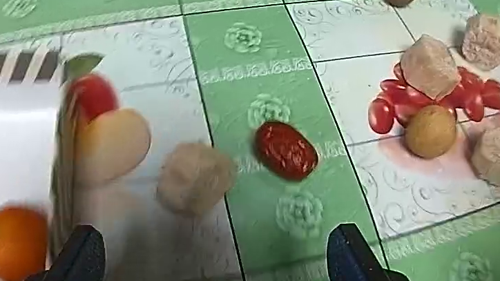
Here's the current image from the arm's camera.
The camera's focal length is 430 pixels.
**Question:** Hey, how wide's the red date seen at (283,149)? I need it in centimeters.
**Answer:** 1.9

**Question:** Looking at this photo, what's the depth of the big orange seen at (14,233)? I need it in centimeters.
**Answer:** 12.8

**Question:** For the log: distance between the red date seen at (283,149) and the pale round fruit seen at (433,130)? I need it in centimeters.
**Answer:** 6.9

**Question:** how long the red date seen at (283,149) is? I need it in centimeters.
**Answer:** 2.8

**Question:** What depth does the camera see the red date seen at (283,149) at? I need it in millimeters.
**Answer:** 169

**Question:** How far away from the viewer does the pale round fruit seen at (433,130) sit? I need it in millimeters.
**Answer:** 169

